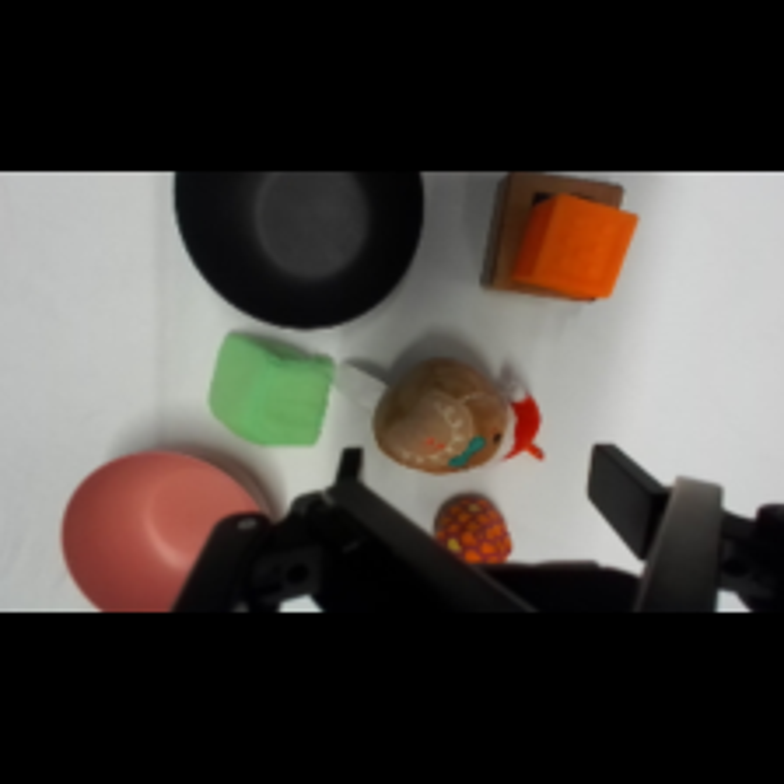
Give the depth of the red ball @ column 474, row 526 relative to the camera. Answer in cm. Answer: It's about 37.0 cm away.
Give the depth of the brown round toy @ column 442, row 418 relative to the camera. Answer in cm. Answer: It's about 31.3 cm away.
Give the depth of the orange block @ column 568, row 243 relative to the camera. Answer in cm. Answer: It's about 28.3 cm away.
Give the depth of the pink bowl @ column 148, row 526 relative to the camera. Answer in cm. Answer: It's about 40.8 cm away.
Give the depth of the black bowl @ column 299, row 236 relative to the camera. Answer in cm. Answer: It's about 35.8 cm away.
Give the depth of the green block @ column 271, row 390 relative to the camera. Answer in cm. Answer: It's about 34.3 cm away.
